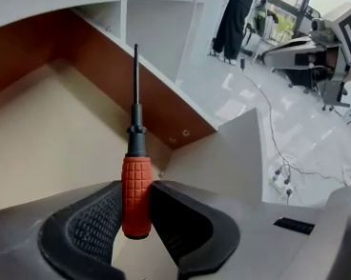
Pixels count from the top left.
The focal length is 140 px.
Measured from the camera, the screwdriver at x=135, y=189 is 0.101 meters away.
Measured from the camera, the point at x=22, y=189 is 0.103 meters away.
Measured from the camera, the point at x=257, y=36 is 2.259 meters away.
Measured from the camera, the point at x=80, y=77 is 0.188 meters away.
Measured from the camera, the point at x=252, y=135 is 0.152 meters away.
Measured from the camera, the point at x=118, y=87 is 0.194 meters away.
